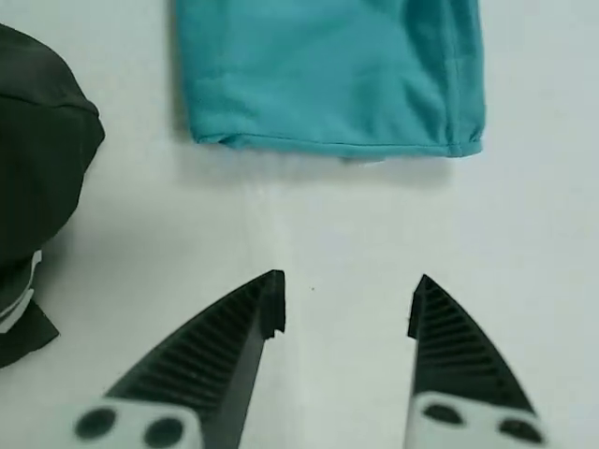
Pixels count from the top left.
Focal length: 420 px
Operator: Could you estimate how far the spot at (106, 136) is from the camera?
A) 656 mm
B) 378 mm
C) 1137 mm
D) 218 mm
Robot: D) 218 mm
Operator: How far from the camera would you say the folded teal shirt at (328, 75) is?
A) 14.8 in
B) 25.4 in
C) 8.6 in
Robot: C) 8.6 in
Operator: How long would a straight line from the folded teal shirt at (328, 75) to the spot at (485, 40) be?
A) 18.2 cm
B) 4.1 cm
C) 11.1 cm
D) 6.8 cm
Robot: C) 11.1 cm
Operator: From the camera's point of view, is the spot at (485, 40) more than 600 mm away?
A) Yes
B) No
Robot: B) No
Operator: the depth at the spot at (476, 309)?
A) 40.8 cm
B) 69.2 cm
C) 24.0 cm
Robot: C) 24.0 cm
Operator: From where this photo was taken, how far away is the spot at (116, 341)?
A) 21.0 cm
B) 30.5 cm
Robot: A) 21.0 cm
